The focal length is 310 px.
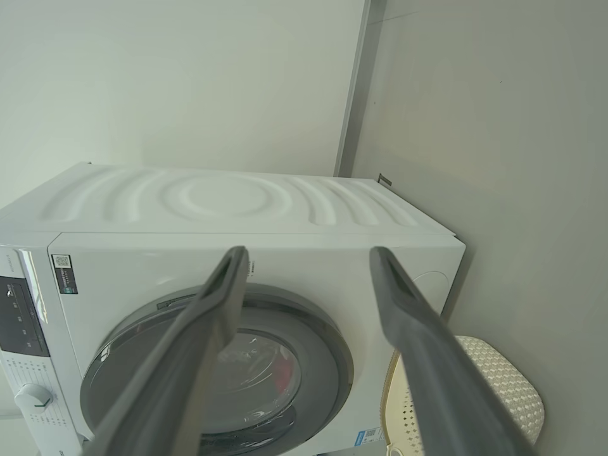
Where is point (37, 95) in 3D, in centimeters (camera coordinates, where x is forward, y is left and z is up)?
(79.4, 70.0, 34.9)

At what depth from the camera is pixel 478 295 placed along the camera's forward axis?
57.5cm

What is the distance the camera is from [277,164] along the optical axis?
3.348ft

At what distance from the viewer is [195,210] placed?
0.56 metres

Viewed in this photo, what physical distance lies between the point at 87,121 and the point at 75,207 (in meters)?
0.48

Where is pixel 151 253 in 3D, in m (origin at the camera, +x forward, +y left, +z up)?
(0.432, 0.218, -0.035)

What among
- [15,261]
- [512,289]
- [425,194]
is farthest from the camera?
[425,194]

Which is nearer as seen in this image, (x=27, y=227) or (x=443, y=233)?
(x=27, y=227)

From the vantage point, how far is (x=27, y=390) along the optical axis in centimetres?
47.0

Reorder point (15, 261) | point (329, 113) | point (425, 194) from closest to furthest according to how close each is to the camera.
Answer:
1. point (15, 261)
2. point (425, 194)
3. point (329, 113)

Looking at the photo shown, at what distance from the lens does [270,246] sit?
478 millimetres

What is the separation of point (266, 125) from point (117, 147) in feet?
1.43

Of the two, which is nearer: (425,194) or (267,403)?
(267,403)

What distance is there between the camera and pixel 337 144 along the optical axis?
1.05 meters

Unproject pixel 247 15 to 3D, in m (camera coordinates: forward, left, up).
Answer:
(0.859, 0.152, 0.570)

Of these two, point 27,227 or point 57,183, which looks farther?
point 57,183

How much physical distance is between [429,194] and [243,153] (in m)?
0.56

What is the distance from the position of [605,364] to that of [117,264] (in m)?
0.65

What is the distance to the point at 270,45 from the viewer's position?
900 millimetres

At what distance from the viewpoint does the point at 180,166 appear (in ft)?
3.10

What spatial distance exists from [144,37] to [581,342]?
1.10m

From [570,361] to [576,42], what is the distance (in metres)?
0.46

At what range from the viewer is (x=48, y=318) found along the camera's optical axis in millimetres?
429
